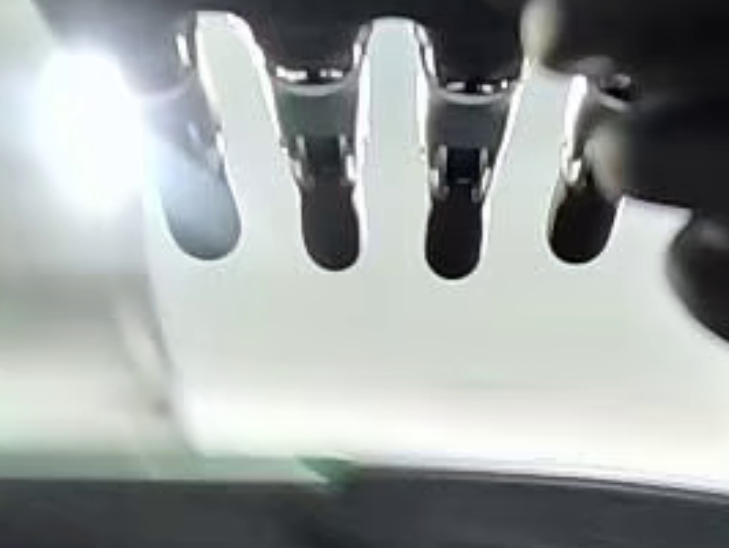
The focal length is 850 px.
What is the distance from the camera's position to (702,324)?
0.062m

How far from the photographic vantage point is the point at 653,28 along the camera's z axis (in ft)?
0.188

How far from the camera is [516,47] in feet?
0.458

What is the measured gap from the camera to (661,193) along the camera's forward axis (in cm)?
6.0

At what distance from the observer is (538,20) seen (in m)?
0.065

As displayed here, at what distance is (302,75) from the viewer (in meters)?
0.149

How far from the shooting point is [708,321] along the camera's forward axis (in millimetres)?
61
